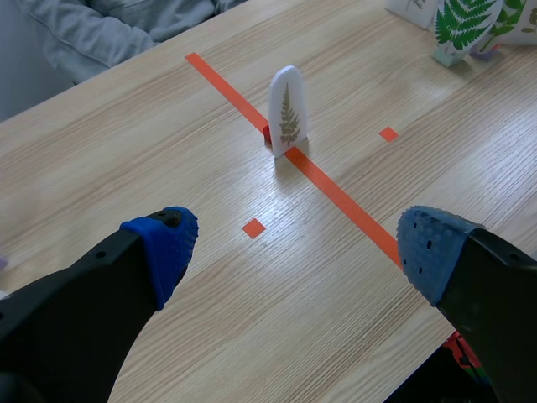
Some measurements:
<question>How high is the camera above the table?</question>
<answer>33.7 centimeters</answer>
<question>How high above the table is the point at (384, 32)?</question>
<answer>0.0 centimeters</answer>
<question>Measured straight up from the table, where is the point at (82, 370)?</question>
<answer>25.6 centimeters</answer>
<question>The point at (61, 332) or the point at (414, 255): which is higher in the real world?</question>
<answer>The point at (61, 332)</answer>
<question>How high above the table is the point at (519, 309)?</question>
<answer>25.6 centimeters</answer>
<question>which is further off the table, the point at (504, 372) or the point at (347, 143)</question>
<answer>The point at (504, 372)</answer>
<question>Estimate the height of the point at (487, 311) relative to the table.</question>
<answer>24.7 centimeters</answer>
